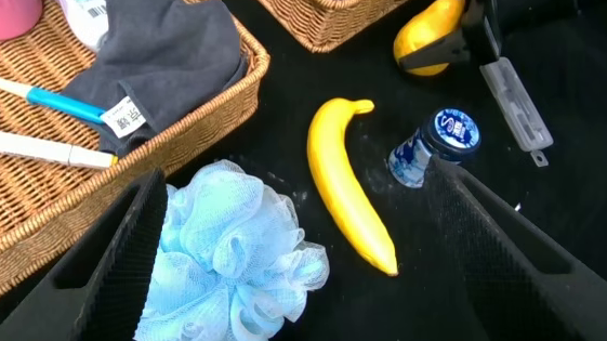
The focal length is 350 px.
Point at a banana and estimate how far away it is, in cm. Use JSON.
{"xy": [344, 198], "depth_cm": 31.6}
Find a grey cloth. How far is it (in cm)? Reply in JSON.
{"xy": [169, 62], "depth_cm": 31.3}
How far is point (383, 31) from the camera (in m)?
0.441
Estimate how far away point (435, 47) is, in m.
0.365
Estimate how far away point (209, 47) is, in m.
0.307
